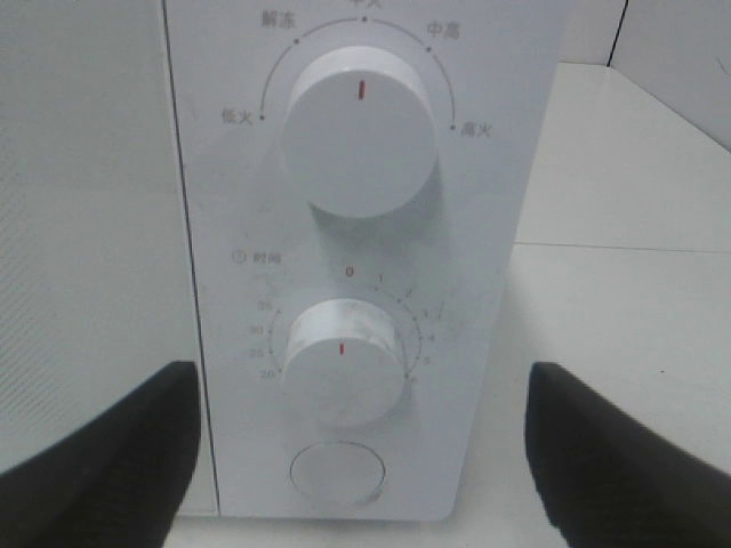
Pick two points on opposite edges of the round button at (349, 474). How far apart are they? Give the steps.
Real size ≈ 3.5 cm
Edges: (290, 474), (384, 474)
Size in the image = 384 − 290 = 94 px
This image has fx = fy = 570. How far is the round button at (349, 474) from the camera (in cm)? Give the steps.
Distance from the camera = focal length × real size / size in the image = 570 × 3.5 / 94 = 21.2 cm
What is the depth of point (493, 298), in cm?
17.6
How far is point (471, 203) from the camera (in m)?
0.158
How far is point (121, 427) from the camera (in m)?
0.087
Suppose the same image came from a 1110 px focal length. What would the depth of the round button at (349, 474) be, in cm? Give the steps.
Distance from the camera = focal length × real size / size in the image = 1110 × 3.5 / 94 = 41.3 cm
